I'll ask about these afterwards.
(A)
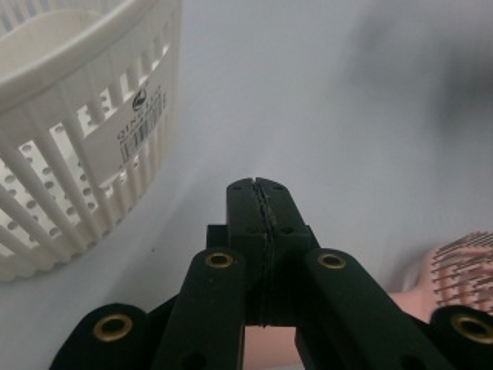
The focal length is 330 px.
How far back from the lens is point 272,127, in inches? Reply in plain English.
The range from the camera to point 272,127 is 7.9 inches.

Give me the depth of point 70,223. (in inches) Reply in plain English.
Along the camera's viewing axis, point 70,223 is 4.5 inches out.

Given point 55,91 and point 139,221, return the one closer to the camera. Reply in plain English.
Depth-wise, of point 55,91 and point 139,221, the nearer is point 55,91.

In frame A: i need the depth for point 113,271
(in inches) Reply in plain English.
As far as I can tell, point 113,271 is 5.6 inches from the camera.

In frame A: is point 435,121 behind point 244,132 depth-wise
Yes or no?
Yes

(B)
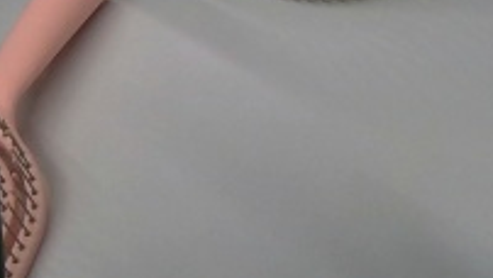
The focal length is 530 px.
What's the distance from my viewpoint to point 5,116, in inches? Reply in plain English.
The estimated depth of point 5,116 from the camera is 7.4 inches.

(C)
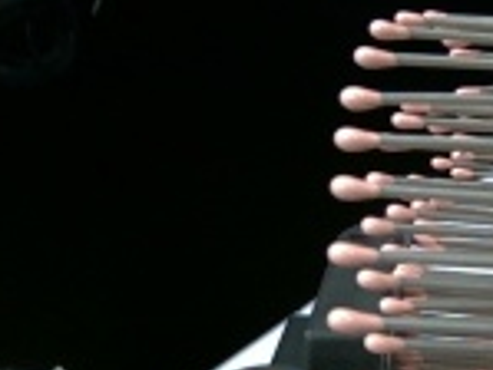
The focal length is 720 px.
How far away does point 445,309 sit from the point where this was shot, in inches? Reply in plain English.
In camera coordinates, point 445,309 has a depth of 3.0 inches.

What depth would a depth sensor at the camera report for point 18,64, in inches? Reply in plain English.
Along the camera's viewing axis, point 18,64 is 40.1 inches out.

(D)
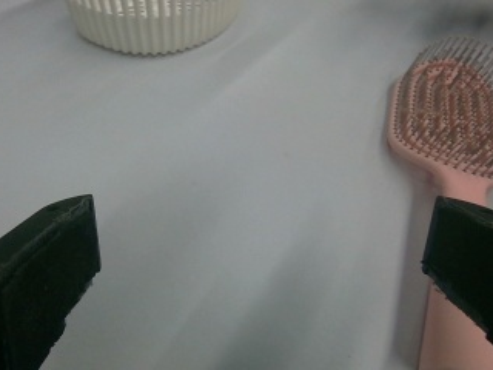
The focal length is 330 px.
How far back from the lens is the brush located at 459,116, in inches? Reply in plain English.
The estimated depth of the brush located at 459,116 from the camera is 8.8 inches.

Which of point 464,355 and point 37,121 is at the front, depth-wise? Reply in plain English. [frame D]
In the comparison between point 464,355 and point 37,121, the closer to the camera is point 464,355.

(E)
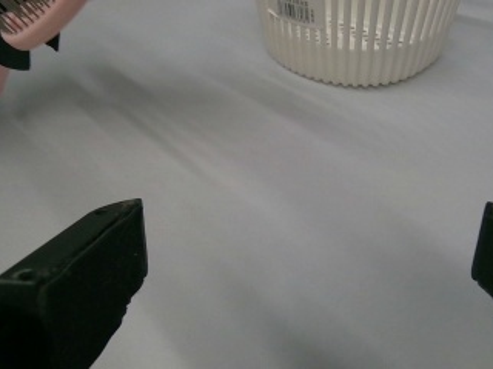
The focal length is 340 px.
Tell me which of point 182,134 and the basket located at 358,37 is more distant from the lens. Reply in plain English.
Checking point 182,134 against the basket located at 358,37, the farther from the camera turns out to be point 182,134.

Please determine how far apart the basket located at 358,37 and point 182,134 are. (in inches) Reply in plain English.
The vector from the basket located at 358,37 to point 182,134 has a length of 5.2 inches.

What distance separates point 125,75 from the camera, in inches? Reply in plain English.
The depth at point 125,75 is 12.0 inches.

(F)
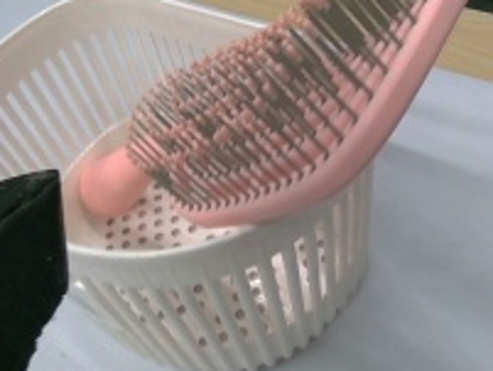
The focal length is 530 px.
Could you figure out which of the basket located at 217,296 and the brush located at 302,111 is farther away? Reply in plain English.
Between the brush located at 302,111 and the basket located at 217,296, the one that lies farther from the camera is the basket.

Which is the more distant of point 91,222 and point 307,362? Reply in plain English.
Measured from the camera, the farther of point 91,222 and point 307,362 is point 91,222.

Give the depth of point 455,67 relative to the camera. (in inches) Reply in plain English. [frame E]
From the lens, point 455,67 is about 9.2 inches away.

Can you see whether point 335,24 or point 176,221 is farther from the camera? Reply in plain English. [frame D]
Given point 335,24 and point 176,221, the farther one from the lens is point 335,24.

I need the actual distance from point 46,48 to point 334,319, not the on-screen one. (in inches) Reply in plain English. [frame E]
A straight line from point 46,48 to point 334,319 would be 15.7 inches long.

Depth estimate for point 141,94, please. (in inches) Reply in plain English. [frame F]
As far as I can tell, point 141,94 is 10.7 inches from the camera.

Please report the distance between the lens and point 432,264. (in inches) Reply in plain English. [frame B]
Point 432,264 is at a depth of 6.6 inches.

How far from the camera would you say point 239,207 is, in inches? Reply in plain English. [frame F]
The z-distance from the camera to point 239,207 is 5.5 inches.

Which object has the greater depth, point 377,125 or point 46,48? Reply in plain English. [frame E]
Of point 377,125 and point 46,48, the one sitting further away is point 46,48.

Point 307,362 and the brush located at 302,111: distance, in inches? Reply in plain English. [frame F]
As the crow flies, point 307,362 to the brush located at 302,111 is 5.3 inches.

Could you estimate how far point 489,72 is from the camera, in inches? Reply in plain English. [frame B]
From where the picture was taken, point 489,72 is about 8.6 inches away.

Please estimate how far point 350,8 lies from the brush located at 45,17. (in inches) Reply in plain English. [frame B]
Taking depth into account, point 350,8 and the brush located at 45,17 are 5.4 inches apart.

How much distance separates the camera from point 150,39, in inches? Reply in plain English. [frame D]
Relative to the camera, point 150,39 sits at a depth of 9.1 inches.

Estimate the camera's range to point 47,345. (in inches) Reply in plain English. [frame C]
The depth at point 47,345 is 43.1 inches.

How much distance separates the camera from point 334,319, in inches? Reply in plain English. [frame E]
The estimated depth of point 334,319 from the camera is 5.5 inches.

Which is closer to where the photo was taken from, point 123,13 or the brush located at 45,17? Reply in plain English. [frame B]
Between the brush located at 45,17 and point 123,13, the nearer to the camera turns out to be the brush located at 45,17.

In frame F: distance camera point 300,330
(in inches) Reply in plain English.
Point 300,330 sits 7.9 inches from the camera.

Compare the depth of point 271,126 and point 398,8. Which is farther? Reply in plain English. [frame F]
Measured from the camera, the farther of point 271,126 and point 398,8 is point 271,126.

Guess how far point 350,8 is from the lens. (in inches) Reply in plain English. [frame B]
The estimated depth of point 350,8 from the camera is 9.8 inches.

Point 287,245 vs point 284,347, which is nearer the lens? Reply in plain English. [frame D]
Looking at point 287,245 and point 284,347, the camera sits closer to point 284,347.

